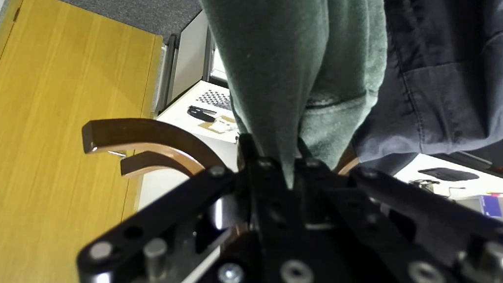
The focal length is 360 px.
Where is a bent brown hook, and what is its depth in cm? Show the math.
Location: (175, 150)
Edge pixels: (83, 146), (209, 147)
Apparent size = sqrt((209 - 83)^2 + (147 - 146)^2) = 126 px
Actual size ≈ 8.0 cm
Depth = focal length * actual size / apparent size = 360 * 8.0 / 126 = 22.9 cm
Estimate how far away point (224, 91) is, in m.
1.612
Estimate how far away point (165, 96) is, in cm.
221.1
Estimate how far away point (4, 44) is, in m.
2.042
